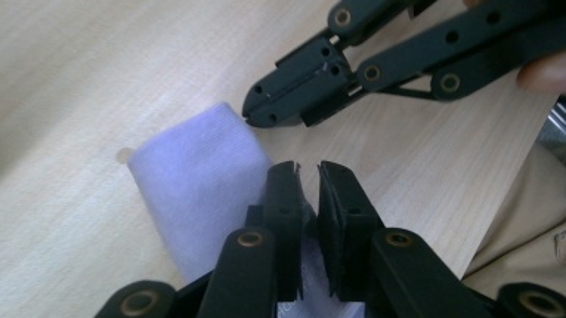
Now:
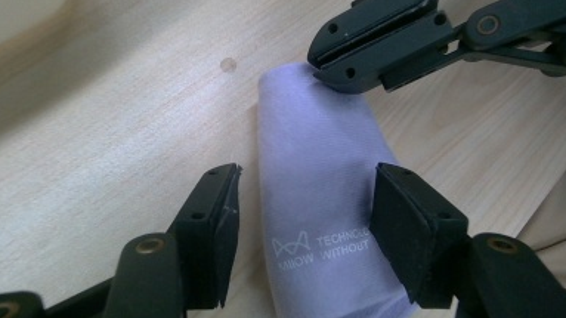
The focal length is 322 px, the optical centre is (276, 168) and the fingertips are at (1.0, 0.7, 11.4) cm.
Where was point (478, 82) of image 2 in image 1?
[405, 113]
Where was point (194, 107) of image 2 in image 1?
[93, 209]
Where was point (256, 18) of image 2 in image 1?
[150, 98]
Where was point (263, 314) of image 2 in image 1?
out of view
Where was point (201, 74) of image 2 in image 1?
[96, 172]
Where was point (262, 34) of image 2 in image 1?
[159, 114]
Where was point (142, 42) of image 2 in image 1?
[24, 150]
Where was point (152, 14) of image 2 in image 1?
[33, 117]
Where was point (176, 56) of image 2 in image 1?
[65, 159]
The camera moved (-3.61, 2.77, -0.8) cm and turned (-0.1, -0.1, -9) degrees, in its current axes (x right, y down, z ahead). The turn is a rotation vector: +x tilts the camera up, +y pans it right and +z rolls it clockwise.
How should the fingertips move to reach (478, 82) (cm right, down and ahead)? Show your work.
Same point in image 1: (405, 113)
Lens distortion: small
Corrected for the turn = (405, 113) rotated by (0.1, 0.1, 9) degrees = (413, 133)
Parallax in x = 413 - 478 = -65 px
Pixels from centre = 413 - 276 = 137 px
Depth = (focal length * move right - pixels from centre * move ahead) / parallax = (322 * (-3.61) - 137 * (-0.8)) / (-65) = (-1162.42 - (-109.6)) / (-65) = -1052.82 / (-65) = 16.2 cm
Right of the camera = (x - centre x) * depth / focal length = (478 - 276) * 16.2 / 322 = 10.2 cm
Down from the camera = (y - centre y) * depth / focal length = (82 - 168) * 16.2 / 322 = -4.3 cm
From the fingertips = (right, down, depth) - fingertips = (10.2, -4.3, 16.2) - (1.0, 0.7, 11.4) = (9.2, -5.0, 4.8) cm
Between the fingers? no
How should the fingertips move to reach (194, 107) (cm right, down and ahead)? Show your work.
Same point in image 1: (93, 209)
Lens distortion: small
Corrected for the turn = (93, 209) rotated by (0.1, 0.1, 9) degrees = (90, 179)
Parallax in x = 90 - 194 = -104 px
Pixels from centre = 90 - 276 = -186 px
Depth = (focal length * move right - pixels from centre * move ahead) / parallax = (322 * (-3.61) - (-186) * (-0.8)) / (-104) = (-1162.42 - 148.8) / (-104) = -1311.22 / (-104) = 12.6 cm
Right of the camera = (x - centre x) * depth / focal length = (194 - 276) * 12.6 / 322 = -3.2 cm
Down from the camera = (y - centre y) * depth / focal length = (107 - 168) * 12.6 / 322 = -2.4 cm
From the fingertips = (right, down, depth) - fingertips = (-3.2, -2.4, 12.6) - (1.0, 0.7, 11.4) = (-4.2, -3.1, 1.2) cm
Between the fingers? no
